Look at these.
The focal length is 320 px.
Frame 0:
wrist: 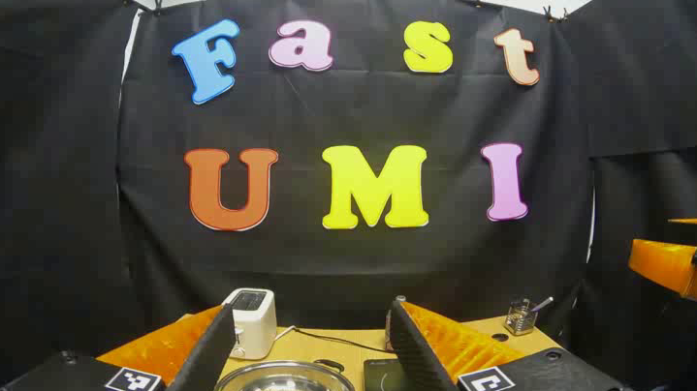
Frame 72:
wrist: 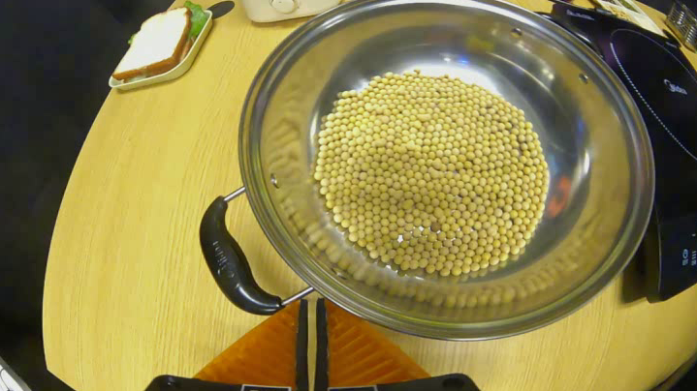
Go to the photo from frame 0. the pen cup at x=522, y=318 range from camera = 70.4cm
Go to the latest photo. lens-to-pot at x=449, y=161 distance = 21.1cm
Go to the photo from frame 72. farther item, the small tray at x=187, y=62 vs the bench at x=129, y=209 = the small tray
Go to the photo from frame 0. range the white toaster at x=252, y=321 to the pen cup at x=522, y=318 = 70.2cm
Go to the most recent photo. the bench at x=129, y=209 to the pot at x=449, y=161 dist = 27.6cm
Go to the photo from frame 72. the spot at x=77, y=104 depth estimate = 42.3cm
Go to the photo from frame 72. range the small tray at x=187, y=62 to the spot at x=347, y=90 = 20.0cm
